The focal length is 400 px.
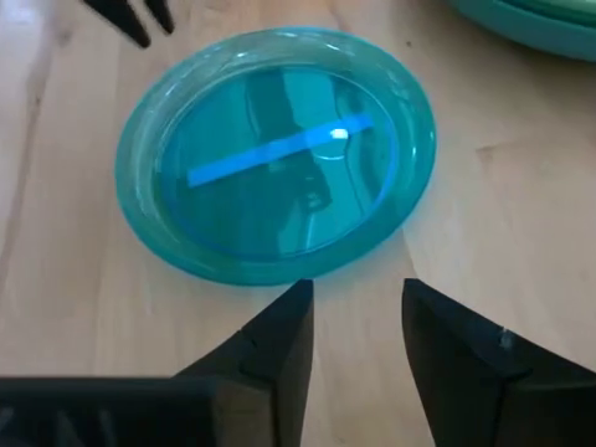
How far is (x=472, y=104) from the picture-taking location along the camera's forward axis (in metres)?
0.203

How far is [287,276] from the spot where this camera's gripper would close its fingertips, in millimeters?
64

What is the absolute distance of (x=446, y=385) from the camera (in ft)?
0.250

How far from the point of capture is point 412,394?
14.3 cm

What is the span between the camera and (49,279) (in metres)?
0.187

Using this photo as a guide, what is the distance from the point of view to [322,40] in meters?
0.228

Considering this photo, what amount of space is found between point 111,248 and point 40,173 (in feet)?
0.228

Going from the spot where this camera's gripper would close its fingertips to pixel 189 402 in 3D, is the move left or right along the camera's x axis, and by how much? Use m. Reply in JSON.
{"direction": "left", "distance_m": 0.025}

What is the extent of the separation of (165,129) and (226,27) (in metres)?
0.090

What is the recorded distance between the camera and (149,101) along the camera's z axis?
21.7cm

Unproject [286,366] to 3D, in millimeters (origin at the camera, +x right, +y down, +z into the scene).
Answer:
(-2, 23, 64)

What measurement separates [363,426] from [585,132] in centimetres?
17.0

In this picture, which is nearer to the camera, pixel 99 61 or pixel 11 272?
pixel 11 272

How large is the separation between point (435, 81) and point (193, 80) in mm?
133

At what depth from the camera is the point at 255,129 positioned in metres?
0.213

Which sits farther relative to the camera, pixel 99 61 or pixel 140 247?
pixel 99 61

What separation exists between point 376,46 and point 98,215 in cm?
17.8

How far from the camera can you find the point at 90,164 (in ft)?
0.714

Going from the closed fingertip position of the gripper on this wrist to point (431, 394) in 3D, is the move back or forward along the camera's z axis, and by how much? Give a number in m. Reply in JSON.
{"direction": "back", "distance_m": 0.025}

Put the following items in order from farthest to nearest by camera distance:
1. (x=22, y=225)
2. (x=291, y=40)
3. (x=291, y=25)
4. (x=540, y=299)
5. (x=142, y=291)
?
(x=291, y=25), (x=291, y=40), (x=22, y=225), (x=142, y=291), (x=540, y=299)

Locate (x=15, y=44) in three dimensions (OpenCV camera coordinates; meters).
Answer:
(-0.191, -0.121, 0.278)

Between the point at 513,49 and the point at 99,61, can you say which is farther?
the point at 99,61

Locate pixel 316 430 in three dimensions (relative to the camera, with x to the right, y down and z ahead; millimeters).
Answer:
(6, 74, 142)

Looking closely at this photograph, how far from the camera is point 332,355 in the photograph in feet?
0.505

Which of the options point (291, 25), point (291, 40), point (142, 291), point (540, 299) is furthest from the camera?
point (291, 25)

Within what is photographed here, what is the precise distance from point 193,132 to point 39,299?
0.354ft

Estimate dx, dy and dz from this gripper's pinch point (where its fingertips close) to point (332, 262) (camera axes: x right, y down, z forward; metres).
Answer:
(-0.001, -0.002, 0.061)
